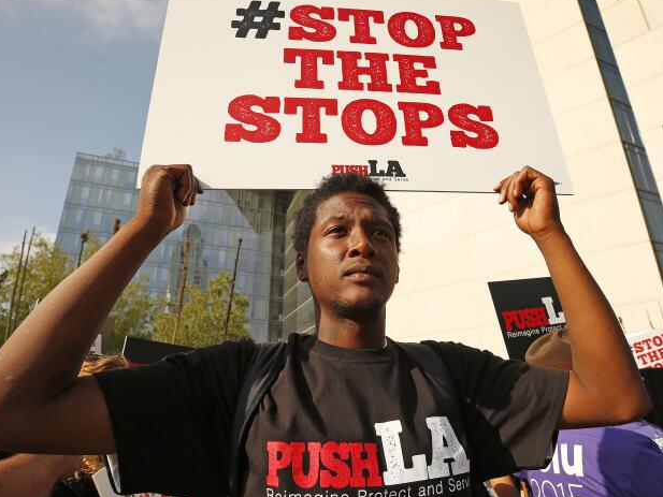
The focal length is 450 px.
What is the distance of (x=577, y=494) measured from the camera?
90.6 inches

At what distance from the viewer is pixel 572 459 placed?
234 centimetres

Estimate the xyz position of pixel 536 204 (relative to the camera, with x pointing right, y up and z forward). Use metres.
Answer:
(0.72, 0.15, 1.53)

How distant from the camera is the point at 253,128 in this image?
235 centimetres

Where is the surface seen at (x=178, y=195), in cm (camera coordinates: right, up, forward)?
(-48, 17, 146)

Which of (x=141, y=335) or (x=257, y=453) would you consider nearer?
(x=257, y=453)

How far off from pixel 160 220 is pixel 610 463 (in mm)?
2417

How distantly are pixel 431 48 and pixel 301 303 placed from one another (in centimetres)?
4126

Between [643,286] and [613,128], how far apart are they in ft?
20.9

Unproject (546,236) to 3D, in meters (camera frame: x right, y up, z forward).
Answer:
(0.74, 0.04, 1.50)

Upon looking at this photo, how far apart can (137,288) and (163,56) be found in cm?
3213

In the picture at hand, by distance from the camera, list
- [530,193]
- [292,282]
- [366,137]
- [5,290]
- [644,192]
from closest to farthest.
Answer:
1. [530,193]
2. [366,137]
3. [644,192]
4. [5,290]
5. [292,282]

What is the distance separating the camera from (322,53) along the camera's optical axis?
2.68 metres

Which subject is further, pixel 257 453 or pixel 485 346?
pixel 485 346

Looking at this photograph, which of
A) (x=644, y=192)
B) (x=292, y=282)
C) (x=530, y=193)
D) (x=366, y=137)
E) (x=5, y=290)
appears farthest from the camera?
(x=292, y=282)

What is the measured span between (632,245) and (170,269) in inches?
1921

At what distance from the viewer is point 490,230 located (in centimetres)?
1919

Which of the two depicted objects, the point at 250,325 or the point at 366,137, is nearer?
the point at 366,137

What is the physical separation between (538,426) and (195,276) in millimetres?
55661

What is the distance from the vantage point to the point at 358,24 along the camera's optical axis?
2843mm

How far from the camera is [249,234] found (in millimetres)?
57559

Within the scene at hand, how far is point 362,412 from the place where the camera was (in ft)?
4.25

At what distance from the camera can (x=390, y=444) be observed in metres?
1.23
